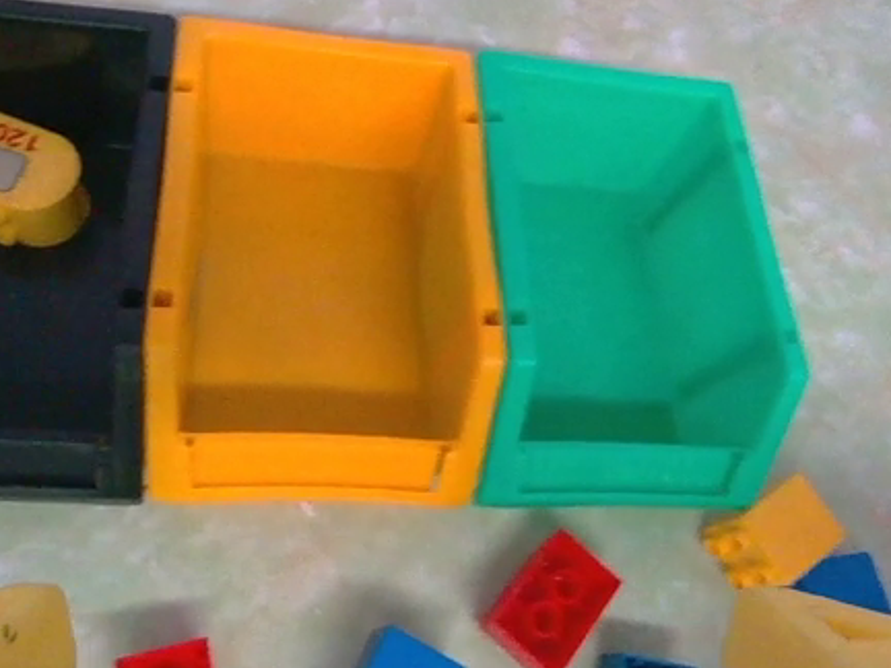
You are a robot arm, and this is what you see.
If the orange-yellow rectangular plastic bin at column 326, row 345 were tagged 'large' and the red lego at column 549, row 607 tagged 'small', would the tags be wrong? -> no
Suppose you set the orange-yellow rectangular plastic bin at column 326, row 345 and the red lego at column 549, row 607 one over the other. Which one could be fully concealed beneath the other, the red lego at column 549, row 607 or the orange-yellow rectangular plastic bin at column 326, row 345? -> the red lego
